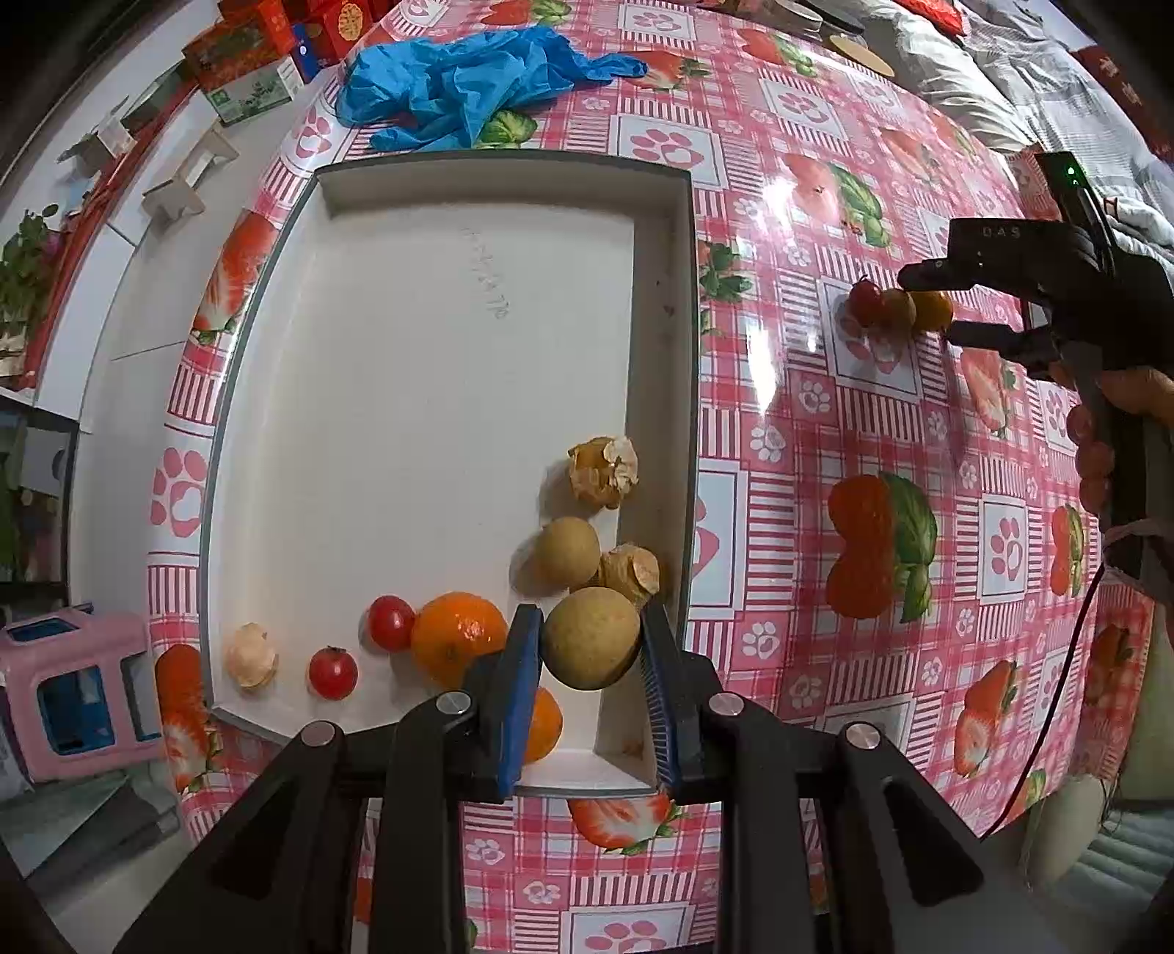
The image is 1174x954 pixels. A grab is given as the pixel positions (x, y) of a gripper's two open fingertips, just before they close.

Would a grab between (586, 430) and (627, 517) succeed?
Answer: Yes

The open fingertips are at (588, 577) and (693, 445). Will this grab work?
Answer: No

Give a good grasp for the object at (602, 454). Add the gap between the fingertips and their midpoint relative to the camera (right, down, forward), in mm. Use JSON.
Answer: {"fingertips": [[580, 418], [615, 541]], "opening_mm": 55, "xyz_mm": [2, -10, 190]}

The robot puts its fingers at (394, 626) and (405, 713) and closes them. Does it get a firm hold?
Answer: No

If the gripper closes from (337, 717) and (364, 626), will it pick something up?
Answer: Yes

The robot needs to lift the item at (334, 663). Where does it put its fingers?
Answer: [[316, 625], [366, 712]]

